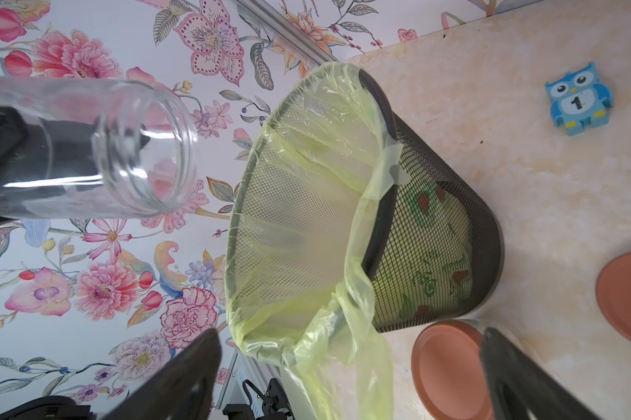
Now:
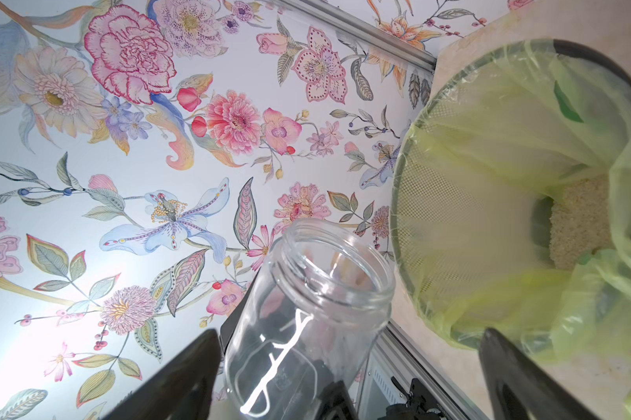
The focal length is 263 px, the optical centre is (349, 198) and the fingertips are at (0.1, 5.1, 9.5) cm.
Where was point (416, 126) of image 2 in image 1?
[268, 125]
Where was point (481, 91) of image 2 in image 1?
[323, 103]
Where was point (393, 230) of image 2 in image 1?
[232, 229]
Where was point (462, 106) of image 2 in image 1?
[309, 114]
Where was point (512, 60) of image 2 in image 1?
[338, 80]
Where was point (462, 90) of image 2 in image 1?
[307, 98]
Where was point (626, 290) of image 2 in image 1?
[344, 310]
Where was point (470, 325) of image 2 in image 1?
[269, 334]
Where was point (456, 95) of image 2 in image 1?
[303, 102]
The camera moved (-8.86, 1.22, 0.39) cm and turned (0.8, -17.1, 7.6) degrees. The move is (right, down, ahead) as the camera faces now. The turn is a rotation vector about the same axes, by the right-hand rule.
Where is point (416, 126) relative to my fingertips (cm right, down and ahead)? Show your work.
In image 1: (268, 125)
Lens distortion: small
With the camera's turn undone = (268, 125) rotated by (-0.8, 17.1, -7.6) degrees = (341, 138)
Shift in x = 341 - 416 = -75 px
Pixels from centre = 341 - 349 = -8 px
Depth = (focal length · move right - pixels from centre · move ahead) / shift = (263 · (-8.86) - (-8) · 0.39) / (-75) = (-2330.18 - (-3.12)) / (-75) = -2327.06 / (-75) = 31.0 cm
Right of the camera ≈ 7.9 cm
Down from the camera ≈ -8.0 cm
Offset = (right, down, depth) - fingertips = (7.9, -8.0, 31.0) - (0.1, 5.1, 9.5) = (7.8, -13.1, 21.5) cm
Would the fingertips close on that exact spot? no
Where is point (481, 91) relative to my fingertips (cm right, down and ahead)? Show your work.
In image 1: (323, 103)
Lens distortion: small
With the camera's turn undone = (323, 103) rotated by (-0.8, 17.1, -7.6) degrees = (390, 105)
Shift in x = 390 - 481 = -91 px
Pixels from centre = 390 - 349 = 41 px
Depth = (focal length · move right - pixels from centre · move ahead) / shift = (263 · (-8.86) - 41 · 0.39) / (-91) = (-2330.18 - 15.99) / (-91) = -2346.17 / (-91) = 25.8 cm
Right of the camera ≈ 13.0 cm
Down from the camera ≈ -9.8 cm
Offset = (right, down, depth) - fingertips = (13.0, -9.8, 25.8) - (0.1, 5.1, 9.5) = (12.9, -14.9, 16.3) cm
Would the fingertips close on that exact spot? no
